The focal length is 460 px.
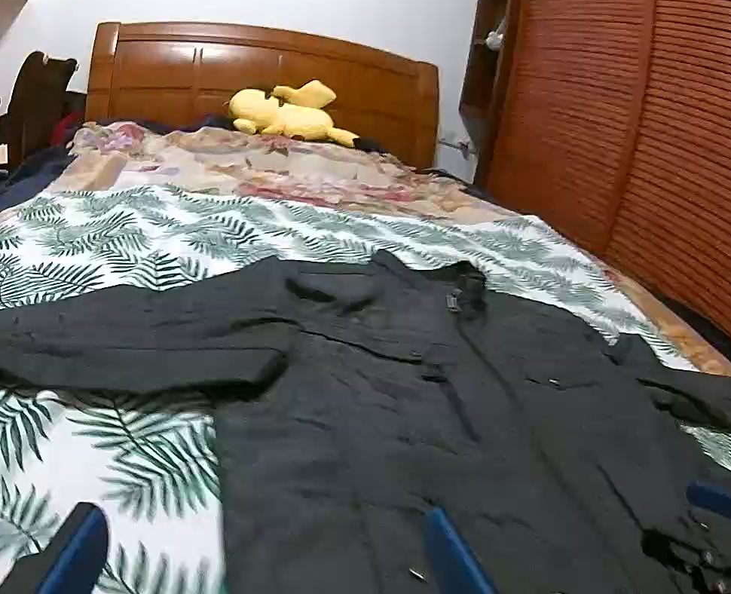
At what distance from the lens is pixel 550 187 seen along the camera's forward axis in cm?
124.2

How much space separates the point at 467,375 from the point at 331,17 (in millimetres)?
1576

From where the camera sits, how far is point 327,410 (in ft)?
0.86

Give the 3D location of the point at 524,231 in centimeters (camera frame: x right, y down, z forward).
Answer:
(32.3, -14.0, 89.9)

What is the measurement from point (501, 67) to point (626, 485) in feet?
4.86

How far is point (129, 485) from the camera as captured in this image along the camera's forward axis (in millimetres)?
184

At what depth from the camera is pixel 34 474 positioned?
16.6 centimetres

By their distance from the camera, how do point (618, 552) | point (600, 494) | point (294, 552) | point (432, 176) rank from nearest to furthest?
point (294, 552), point (618, 552), point (600, 494), point (432, 176)

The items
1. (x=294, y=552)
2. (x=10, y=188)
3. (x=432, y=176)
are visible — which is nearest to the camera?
(x=294, y=552)

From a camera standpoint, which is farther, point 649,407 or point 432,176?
point 432,176

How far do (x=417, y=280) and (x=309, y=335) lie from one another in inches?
8.59

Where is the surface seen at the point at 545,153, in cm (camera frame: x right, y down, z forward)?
(54.0, -43.6, 126.2)

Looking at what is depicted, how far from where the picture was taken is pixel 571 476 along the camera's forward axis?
0.27 metres

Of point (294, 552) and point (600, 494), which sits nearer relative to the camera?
point (294, 552)

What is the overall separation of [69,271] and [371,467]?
0.34m

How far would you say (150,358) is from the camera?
270 mm

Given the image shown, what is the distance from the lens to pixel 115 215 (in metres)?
0.52

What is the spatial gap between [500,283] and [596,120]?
75.9 centimetres

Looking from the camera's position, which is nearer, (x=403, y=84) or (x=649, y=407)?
(x=649, y=407)

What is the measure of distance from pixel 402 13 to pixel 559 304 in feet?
4.69

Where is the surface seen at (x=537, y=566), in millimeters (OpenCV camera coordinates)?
(92, 124, 191)

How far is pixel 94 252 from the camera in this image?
430mm

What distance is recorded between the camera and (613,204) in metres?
1.02
